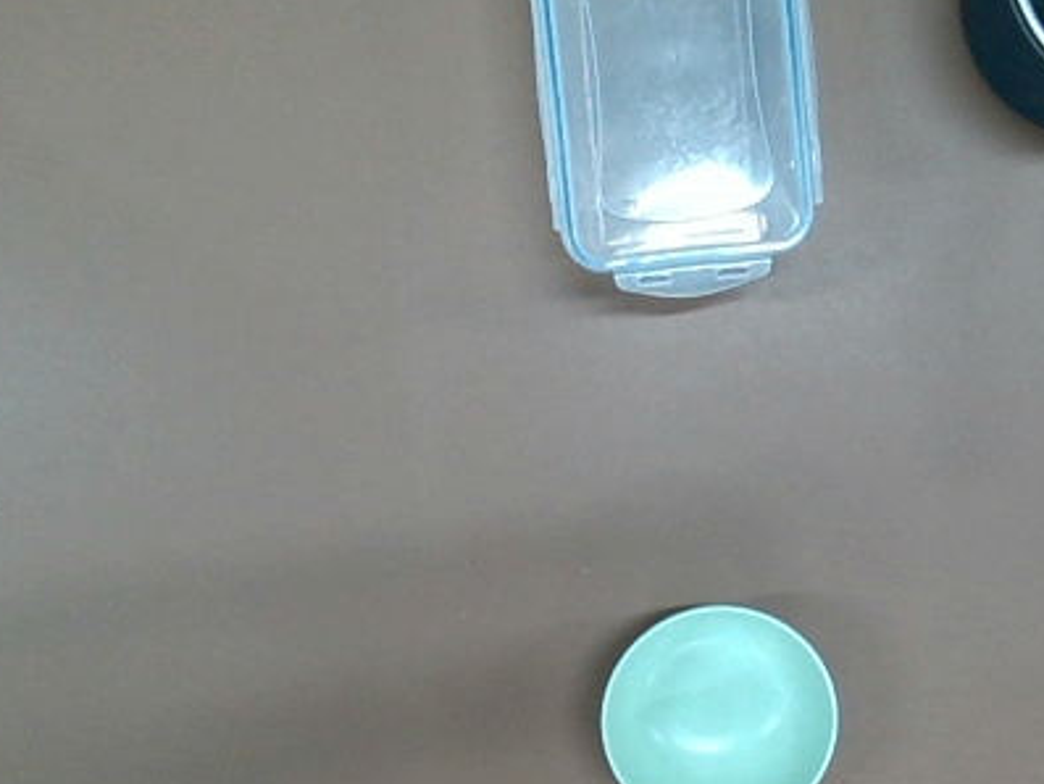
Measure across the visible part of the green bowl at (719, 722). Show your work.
True size ≈ 13.8 cm
Opposite edges: (603, 719), (837, 719)
Size in the image = 837 − 603 = 234 px
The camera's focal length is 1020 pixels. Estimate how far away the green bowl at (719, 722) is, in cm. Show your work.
Depth = focal length × true size ÷ size in the image = 1020 × 13.8 ÷ 234 = 60.2 cm
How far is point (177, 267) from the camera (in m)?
0.596
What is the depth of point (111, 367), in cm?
60.3
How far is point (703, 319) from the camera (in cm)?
60.2
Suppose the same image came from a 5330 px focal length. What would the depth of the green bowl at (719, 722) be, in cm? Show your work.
Depth = focal length × true size ÷ size in the image = 5330 × 13.8 ÷ 234 = 314.3 cm
